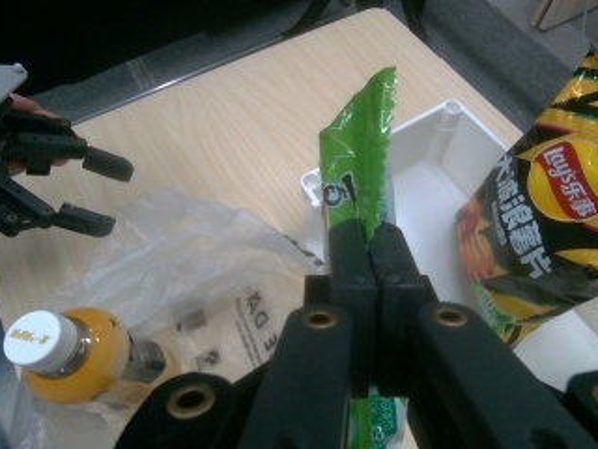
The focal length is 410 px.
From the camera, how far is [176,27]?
1317 mm

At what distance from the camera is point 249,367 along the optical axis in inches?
14.55

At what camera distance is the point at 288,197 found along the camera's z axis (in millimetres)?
458

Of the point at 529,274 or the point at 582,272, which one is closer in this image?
the point at 582,272

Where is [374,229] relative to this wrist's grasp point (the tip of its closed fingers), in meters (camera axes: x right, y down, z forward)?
(0.004, -0.006, -0.006)

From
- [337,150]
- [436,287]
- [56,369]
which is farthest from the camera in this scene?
[436,287]

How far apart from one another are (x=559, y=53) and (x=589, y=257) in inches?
63.74

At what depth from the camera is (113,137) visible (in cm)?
50.3

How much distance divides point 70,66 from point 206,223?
3.914ft

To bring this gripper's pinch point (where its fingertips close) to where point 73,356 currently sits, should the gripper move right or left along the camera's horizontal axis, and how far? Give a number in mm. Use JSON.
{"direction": "left", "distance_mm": 144}

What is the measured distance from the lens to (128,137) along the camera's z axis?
50.3 cm

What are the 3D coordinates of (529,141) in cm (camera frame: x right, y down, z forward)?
(17.8, -6.4, 30.1)

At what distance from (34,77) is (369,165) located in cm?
144.2

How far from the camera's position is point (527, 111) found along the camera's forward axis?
1.356 meters

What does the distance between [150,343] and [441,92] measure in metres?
0.455

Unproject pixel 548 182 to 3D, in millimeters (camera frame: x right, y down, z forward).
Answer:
(181, -31, 282)

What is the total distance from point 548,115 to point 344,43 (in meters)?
0.357

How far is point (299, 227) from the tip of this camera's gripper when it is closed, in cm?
32.8

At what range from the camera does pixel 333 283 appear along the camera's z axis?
8.0 cm

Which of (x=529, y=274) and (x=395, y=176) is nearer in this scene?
(x=529, y=274)

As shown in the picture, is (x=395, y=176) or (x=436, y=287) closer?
(x=436, y=287)

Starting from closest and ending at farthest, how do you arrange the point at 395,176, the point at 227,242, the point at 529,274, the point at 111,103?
the point at 529,274
the point at 227,242
the point at 395,176
the point at 111,103

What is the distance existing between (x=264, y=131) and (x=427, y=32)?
1335 mm

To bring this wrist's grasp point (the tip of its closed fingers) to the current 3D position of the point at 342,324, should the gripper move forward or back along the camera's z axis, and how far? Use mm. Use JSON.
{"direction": "back", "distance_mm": 42}

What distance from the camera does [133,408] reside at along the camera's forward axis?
31.8 cm

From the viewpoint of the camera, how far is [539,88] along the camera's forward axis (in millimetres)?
1400

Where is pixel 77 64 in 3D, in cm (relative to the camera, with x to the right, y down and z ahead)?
(-66.7, -48.4, 126.8)
